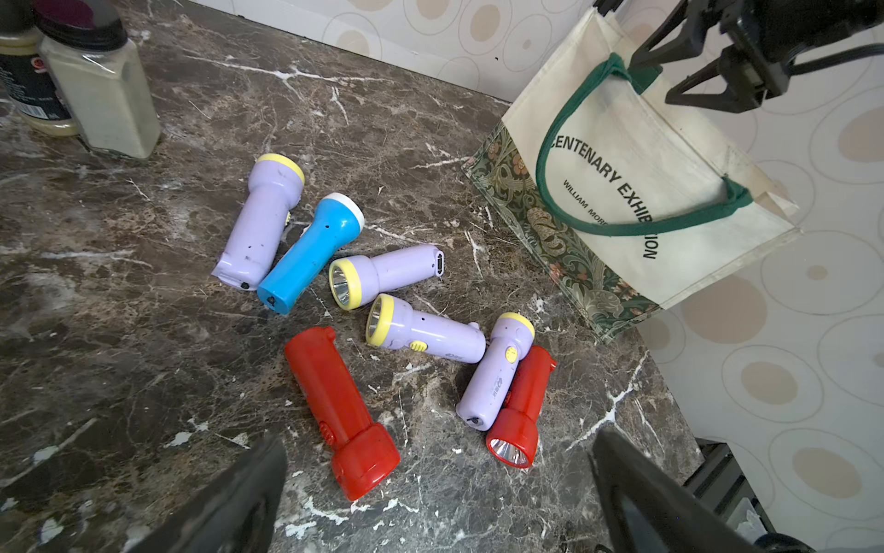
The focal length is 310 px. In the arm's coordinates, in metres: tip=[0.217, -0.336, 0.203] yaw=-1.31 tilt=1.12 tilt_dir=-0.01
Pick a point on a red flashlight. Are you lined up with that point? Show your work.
Red flashlight: pixel (366, 457)
Going straight down, the gripper lands at: (317, 475)
Error right in the image ≈ 0.024 m
Error up in the image ≈ 0.009 m
Image right, in the arm's axes = (cos(yaw), sin(yaw)) = (cos(-1.31), sin(-1.31)) = (0.258, -0.966)
Image up, in the arm's axes = (-sin(yaw), cos(yaw)) = (0.966, 0.258)
Move = error right × image right + error up × image up = 0.024 × (0.258, -0.966) + 0.009 × (0.966, 0.258) = (0.015, -0.021) m
New position = tip + move = (0.217, -0.336) + (0.015, -0.021) = (0.232, -0.357) m
Length of the move = √(0.015² + (-0.021)²) = 0.026 m
Lined up (within 0.02 m)? 0.026 ≥ 0.02, so no
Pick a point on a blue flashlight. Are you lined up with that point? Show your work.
Blue flashlight: pixel (339, 221)
Going straight down, the gripper lands at: (317, 475)
Error right in the image ≈ -0.027 m, after correcting for the viewing angle (in raw pixels, the point is right of the landing spot)
Error up in the image ≈ 0.193 m
Image right, in the arm's axes = (cos(yaw), sin(yaw)) = (cos(-1.31), sin(-1.31)) = (0.258, -0.966)
Image up, in the arm's axes = (-sin(yaw), cos(yaw)) = (0.966, 0.258)
Move = error right × image right + error up × image up = -0.027 × (0.258, -0.966) + 0.193 × (0.966, 0.258) = (0.179, 0.076) m
New position = tip + move = (0.217, -0.336) + (0.179, 0.076) = (0.396, -0.260) m
Length of the move = √(0.179² + 0.076²) = 0.194 m
Lined up (within 0.02 m)? 0.194 ≥ 0.02, so no
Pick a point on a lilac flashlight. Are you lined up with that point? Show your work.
Lilac flashlight: pixel (480, 404)
Going straight down, the gripper lands at: (317, 475)
Error right in the image ≈ 0.128 m
Error up in the image ≈ 0.054 m
Image right, in the arm's axes = (cos(yaw), sin(yaw)) = (cos(-1.31), sin(-1.31)) = (0.258, -0.966)
Image up, in the arm's axes = (-sin(yaw), cos(yaw)) = (0.966, 0.258)
Move = error right × image right + error up × image up = 0.128 × (0.258, -0.966) + 0.054 × (0.966, 0.258) = (0.085, -0.110) m
New position = tip + move = (0.217, -0.336) + (0.085, -0.110) = (0.302, -0.446) m
Length of the move = √(0.085² + (-0.110)²) = 0.139 m
Lined up (within 0.02 m)? 0.139 ≥ 0.02, so no
